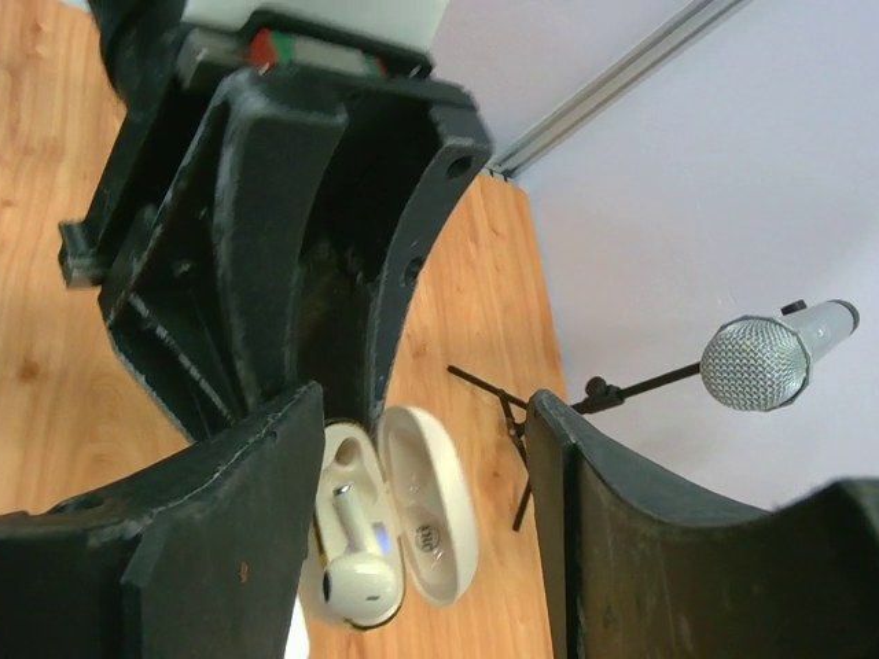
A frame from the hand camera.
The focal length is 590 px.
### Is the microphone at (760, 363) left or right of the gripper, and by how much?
0.152m right

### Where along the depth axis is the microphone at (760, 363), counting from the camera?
0.274m

